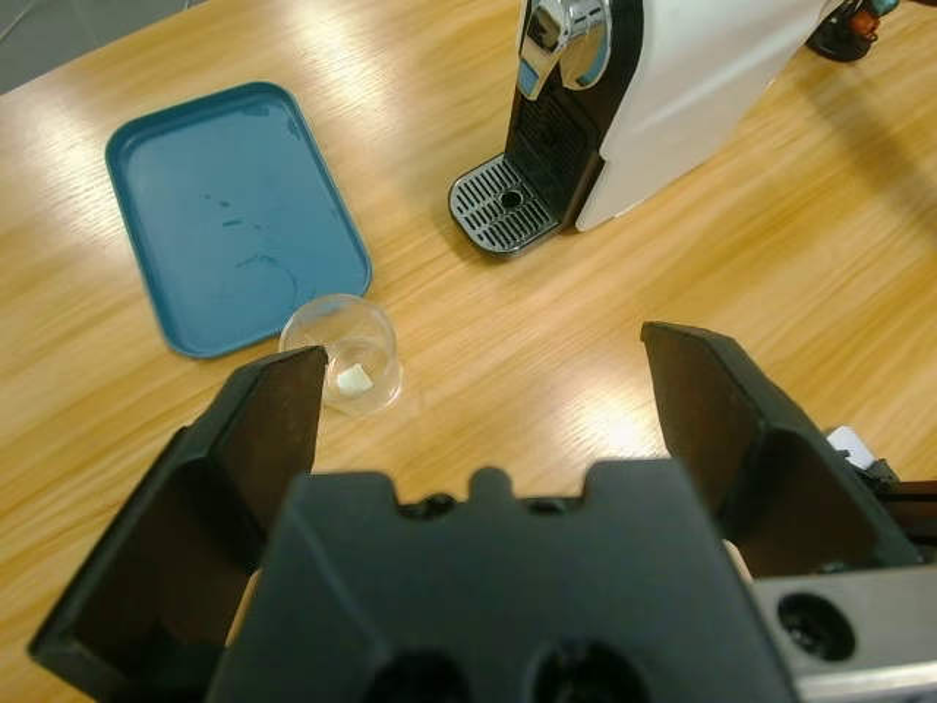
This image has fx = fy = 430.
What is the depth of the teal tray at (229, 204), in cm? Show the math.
Actual size ≈ 17.2 cm
Edge pixels: (135, 253), (331, 180)
Size in pixels = sqrt((331 - 135)^2 + (253 - 180)^2) = 209 px
Distance from the camera = focal length * actual size / size in pixels = 430 * 17.2 / 209 = 35.4 cm
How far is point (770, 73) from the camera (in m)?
0.33
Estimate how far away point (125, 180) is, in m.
0.37
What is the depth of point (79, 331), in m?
0.34
